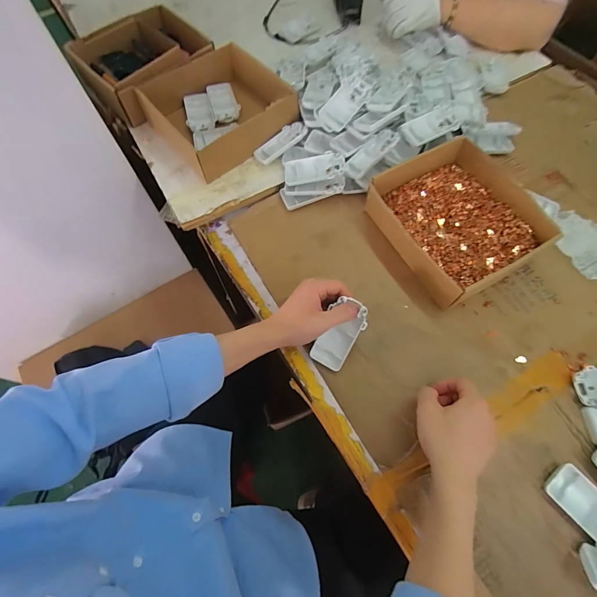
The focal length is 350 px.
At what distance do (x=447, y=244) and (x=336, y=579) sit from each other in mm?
500

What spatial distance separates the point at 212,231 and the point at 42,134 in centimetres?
30.1

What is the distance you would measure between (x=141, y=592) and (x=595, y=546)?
19.50 inches

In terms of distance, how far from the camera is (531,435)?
16.76 inches

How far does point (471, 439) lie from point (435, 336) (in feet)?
0.505

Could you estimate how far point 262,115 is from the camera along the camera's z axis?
0.545m

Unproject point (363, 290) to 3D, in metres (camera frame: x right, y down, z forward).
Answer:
(0.096, -0.012, 0.513)

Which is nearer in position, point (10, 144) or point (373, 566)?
point (373, 566)

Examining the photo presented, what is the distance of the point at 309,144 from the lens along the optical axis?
1.916ft

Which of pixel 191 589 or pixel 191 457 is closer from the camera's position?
pixel 191 589

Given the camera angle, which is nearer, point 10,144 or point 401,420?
point 401,420

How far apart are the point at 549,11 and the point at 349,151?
1.655 ft

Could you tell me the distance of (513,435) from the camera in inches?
16.85

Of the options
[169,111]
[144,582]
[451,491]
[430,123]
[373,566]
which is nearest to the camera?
[451,491]

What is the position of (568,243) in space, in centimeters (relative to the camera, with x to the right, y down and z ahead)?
(40.9, -8.3, 52.9)

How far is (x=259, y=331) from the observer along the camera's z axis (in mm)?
448

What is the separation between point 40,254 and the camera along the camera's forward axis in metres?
0.698

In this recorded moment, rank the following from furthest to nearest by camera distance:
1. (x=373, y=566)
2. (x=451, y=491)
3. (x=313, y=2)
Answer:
(x=313, y=2)
(x=373, y=566)
(x=451, y=491)

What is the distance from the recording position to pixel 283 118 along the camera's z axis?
0.578m

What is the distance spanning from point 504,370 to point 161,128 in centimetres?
62.9

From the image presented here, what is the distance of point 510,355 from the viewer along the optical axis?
465mm

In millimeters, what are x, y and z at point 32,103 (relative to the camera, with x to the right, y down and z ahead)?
(-388, -284, 510)

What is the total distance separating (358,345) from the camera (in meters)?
0.483
